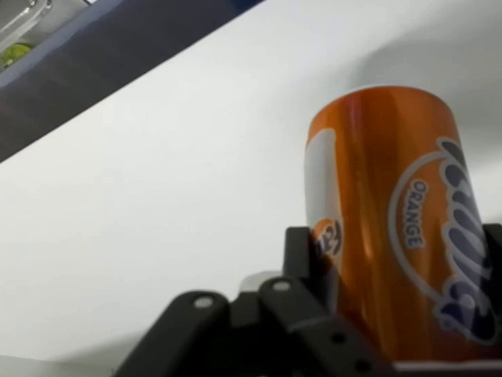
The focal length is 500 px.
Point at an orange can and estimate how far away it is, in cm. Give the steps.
Location: (394, 219)
Edges: (317, 252), (478, 212)
Apparent span = √((478 - 317)² + (252 - 212)²) = 166 px
Actual span ≈ 5.0 cm
Distance from the camera = focal length × actual span / apparent span = 500 × 5.0 / 166 = 15.1 cm
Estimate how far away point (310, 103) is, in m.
0.222
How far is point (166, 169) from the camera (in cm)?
25.3
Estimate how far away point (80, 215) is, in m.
0.282
